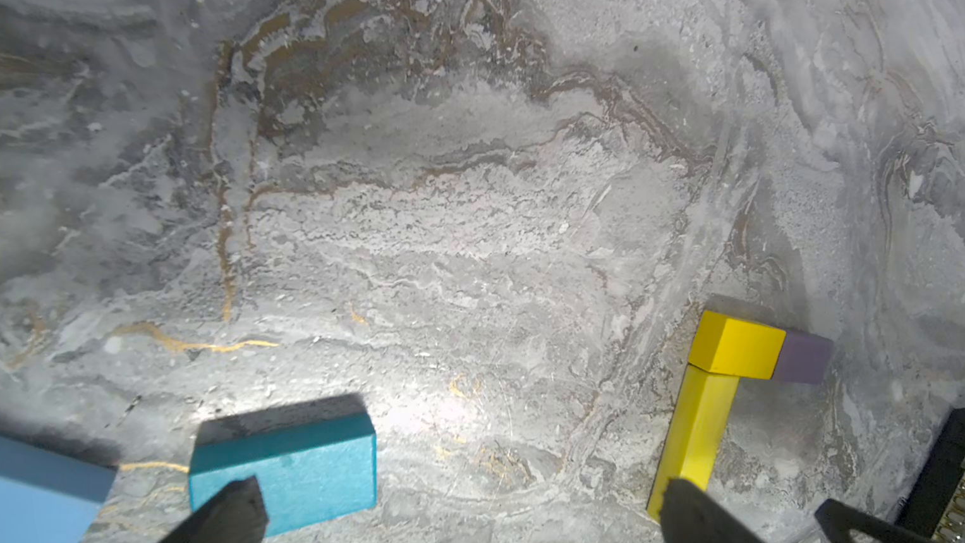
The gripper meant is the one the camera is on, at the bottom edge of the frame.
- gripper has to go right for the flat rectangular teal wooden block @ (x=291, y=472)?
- no
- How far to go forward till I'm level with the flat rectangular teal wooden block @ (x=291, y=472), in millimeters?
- roughly 37 millimeters
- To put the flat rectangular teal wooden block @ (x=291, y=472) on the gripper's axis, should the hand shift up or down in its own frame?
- down
